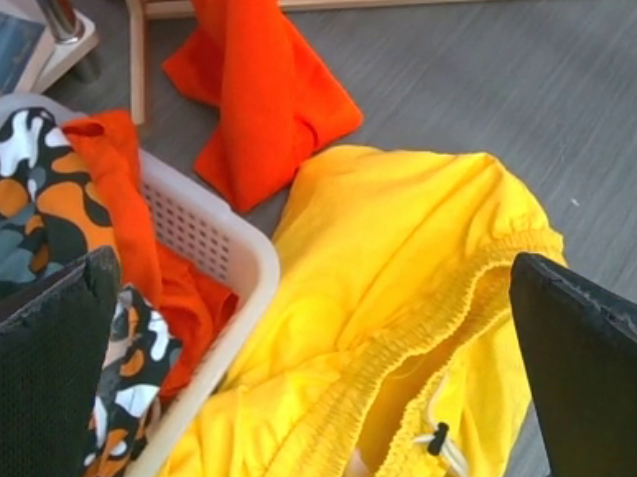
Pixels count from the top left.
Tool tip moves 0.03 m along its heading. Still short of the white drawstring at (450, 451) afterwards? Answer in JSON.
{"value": true}

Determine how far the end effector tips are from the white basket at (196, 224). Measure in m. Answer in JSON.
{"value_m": 0.336}

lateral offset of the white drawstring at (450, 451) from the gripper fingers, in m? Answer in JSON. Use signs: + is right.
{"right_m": 0.081}

